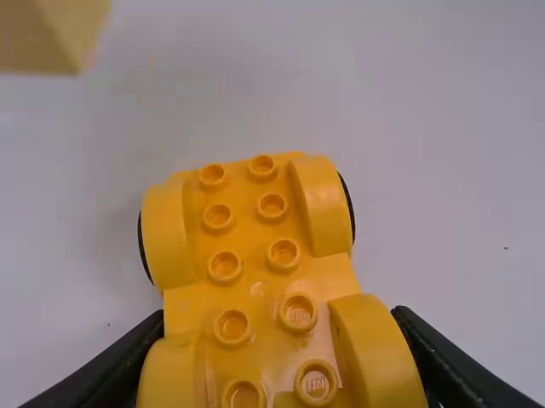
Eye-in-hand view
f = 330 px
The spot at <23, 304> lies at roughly 107 millimetres from the camera.
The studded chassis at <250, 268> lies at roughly 88 millimetres from the camera.
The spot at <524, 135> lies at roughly 151 millimetres from the camera.
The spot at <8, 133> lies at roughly 148 millimetres from the camera.
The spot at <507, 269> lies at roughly 115 millimetres from the camera.
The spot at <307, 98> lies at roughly 164 millimetres from the camera.
